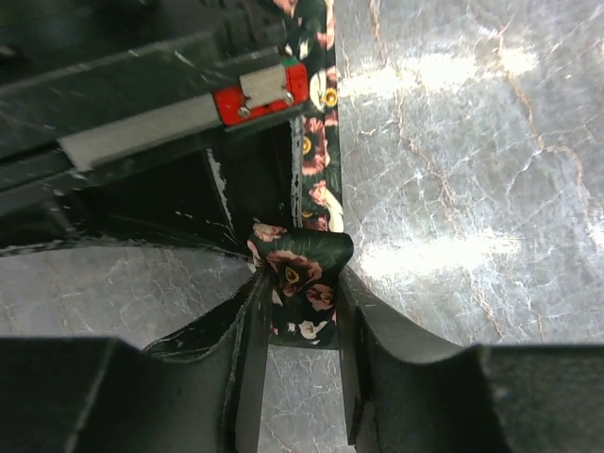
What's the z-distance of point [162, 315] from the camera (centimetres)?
That's 17.5 centimetres.
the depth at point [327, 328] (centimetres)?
Maybe 15.7 centimetres.
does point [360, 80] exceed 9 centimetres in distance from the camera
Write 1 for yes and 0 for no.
1
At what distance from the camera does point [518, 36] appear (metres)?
0.152 metres, roughly.
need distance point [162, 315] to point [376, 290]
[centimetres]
About 10.1 centimetres apart.
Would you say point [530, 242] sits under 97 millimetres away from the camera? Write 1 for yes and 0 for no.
0
